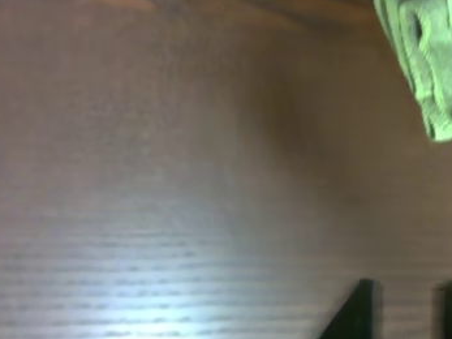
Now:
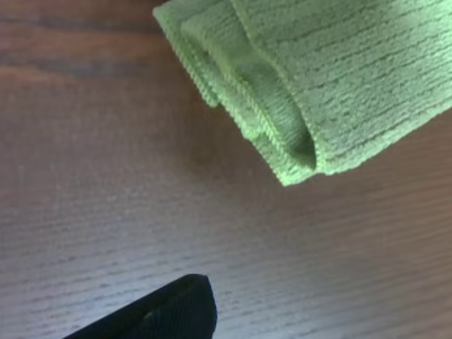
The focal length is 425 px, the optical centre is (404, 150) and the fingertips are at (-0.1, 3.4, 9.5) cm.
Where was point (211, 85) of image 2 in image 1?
[407, 51]
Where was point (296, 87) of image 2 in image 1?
out of view
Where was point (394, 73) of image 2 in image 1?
out of view
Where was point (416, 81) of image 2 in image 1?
out of view
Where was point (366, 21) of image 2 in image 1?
out of view
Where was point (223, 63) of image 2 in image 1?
[426, 36]
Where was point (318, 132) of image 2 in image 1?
out of view
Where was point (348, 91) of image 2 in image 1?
out of view
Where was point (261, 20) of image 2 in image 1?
out of view
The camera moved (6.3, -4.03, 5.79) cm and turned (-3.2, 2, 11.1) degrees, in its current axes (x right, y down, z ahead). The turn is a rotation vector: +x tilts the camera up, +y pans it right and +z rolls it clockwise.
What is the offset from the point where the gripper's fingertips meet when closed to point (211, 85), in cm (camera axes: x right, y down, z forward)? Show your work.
Same point in image 1: (407, 51)
Lens distortion: small
Without the rotation = (407, 51) rotated by (3.2, -2, -11.1) degrees = (370, 28)
Shift in x = 370 - 211 = 159 px
Pixels from centre = 370 - 404 = -34 px
Depth = (focal length * move right - pixels from centre * move ahead) / shift = (425 * 6.3 - (-34) * 5.79) / 159 = (2677.5 - (-196.86)) / 159 = 2874.36 / 159 = 18.1 cm
Right of the camera = (x - centre x) * depth / focal length = (211 - 404) * 18.1 / 425 = -8.2 cm
Down from the camera = (y - centre y) * depth / focal length = (85 - 150) * 18.1 / 425 = -2.8 cm
From the fingertips = (right, down, depth) - fingertips = (-8.2, -2.8, 18.1) - (-0.1, 3.4, 9.5) = (-8.1, -6.2, 8.6) cm
Would closing now pinch that exact spot? no
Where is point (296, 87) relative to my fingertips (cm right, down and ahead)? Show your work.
Same point in image 1: out of view, so can't triangulate
Depth ~ 16.9 cm
Right of the camera = (x - centre x) * depth / focal length = (296 - 404) * 16.9 / 425 = -4.3 cm
Down from the camera = (y - centre y) * depth / focal length = (87 - 150) * 16.9 / 425 = -2.5 cm
From the fingertips = (right, down, depth) - fingertips = (-4.3, -2.5, 16.9) - (-0.1, 3.4, 9.5) = (-4.2, -5.9, 7.4) cm
Would closing now pinch that exact spot? no
